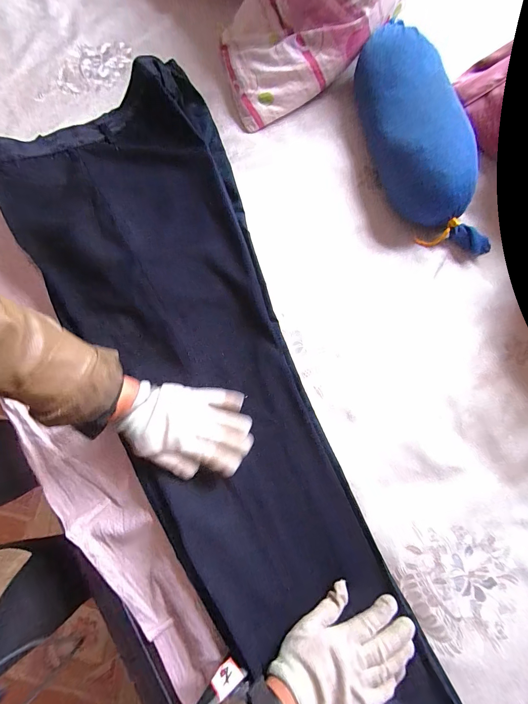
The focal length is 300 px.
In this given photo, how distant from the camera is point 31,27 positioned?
0.657m

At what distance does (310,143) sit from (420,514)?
1.859 ft

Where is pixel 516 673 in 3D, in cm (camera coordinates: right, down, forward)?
(28.0, 35.6, 33.7)

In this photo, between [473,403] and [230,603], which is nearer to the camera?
[230,603]

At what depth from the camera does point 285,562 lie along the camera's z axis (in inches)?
14.68

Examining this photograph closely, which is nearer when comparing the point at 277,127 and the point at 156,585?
the point at 156,585

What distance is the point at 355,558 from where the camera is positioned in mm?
377

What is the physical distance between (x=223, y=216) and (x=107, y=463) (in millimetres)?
398

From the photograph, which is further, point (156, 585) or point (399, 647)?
point (156, 585)

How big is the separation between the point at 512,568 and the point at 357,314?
14.25 inches

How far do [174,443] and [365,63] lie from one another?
2.029 feet

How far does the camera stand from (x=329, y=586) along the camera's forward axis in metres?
0.369

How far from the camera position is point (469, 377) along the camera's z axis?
0.415m

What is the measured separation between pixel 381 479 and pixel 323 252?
1.092ft

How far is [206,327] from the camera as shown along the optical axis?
43.0 cm

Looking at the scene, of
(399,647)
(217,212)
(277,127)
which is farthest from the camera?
(277,127)

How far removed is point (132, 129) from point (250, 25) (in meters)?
0.263

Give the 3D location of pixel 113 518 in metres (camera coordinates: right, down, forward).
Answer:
(-0.203, 0.225, 0.411)

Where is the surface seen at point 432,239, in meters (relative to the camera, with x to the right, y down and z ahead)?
(0.248, -0.166, 0.447)

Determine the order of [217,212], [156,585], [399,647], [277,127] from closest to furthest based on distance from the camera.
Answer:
[399,647], [156,585], [217,212], [277,127]

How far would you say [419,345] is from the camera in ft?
1.420

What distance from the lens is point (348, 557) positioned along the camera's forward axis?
14.84 inches

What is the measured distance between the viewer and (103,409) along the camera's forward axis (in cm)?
32.5
